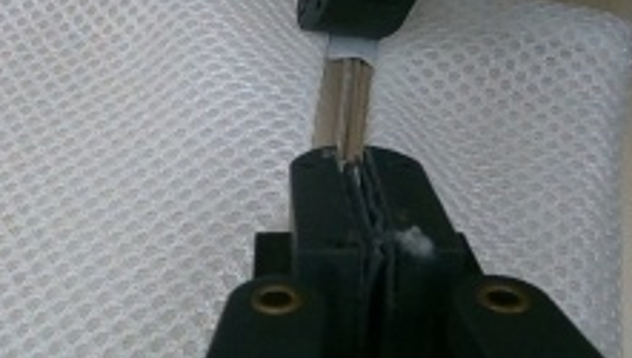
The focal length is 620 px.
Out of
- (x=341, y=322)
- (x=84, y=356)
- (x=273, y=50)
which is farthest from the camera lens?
(x=273, y=50)

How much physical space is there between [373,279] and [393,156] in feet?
0.07

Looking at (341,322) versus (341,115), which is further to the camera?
(341,115)

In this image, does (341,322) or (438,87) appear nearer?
(341,322)

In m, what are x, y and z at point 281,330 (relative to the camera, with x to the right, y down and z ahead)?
(-0.004, 0.016, 0.067)

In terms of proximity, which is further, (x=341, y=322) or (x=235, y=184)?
(x=235, y=184)

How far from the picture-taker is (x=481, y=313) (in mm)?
68

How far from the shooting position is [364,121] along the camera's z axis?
148mm

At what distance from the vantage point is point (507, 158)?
0.15 metres

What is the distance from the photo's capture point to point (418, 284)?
0.08 meters

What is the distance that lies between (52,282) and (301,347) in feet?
0.28

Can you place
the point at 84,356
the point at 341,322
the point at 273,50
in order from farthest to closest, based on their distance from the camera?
the point at 273,50, the point at 84,356, the point at 341,322

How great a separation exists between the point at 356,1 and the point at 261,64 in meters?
0.03

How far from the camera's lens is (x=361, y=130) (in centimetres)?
14.7

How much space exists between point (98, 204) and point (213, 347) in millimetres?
84

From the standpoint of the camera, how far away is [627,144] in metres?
0.16

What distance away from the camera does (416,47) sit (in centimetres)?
15.6

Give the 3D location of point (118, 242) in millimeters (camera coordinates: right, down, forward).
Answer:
(-43, 14, 135)

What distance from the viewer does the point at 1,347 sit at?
124 mm

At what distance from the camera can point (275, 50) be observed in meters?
0.16

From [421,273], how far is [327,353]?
0.01 meters

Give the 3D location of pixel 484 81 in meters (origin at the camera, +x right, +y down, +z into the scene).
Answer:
(0.041, -0.024, 0.153)

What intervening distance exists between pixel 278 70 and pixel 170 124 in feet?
0.10
